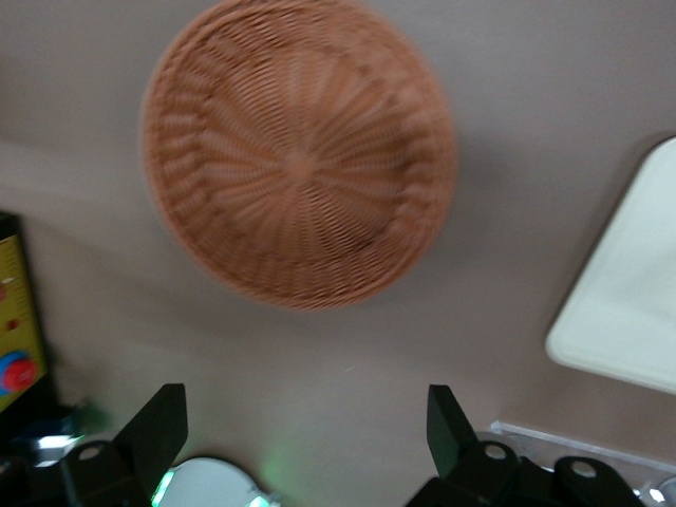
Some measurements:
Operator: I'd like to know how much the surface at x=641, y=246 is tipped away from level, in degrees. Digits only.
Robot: 0
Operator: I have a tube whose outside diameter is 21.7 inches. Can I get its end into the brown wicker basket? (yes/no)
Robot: No.
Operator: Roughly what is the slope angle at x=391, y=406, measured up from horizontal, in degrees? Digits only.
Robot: 0
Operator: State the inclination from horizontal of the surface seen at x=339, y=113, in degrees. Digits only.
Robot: 1
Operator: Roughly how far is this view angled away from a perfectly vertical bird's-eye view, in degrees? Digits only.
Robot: 26
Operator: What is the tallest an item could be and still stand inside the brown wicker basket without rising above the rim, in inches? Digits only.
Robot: 1.8
